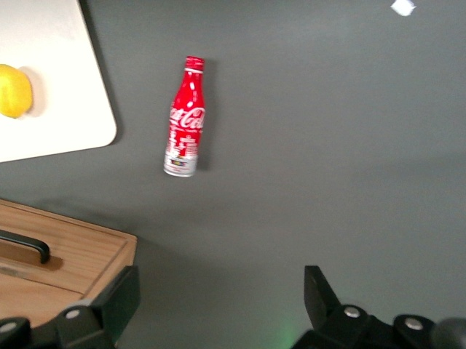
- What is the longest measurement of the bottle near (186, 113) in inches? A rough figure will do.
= 7
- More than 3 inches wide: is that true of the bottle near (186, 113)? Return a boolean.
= False
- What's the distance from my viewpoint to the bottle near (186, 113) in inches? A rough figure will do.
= 17
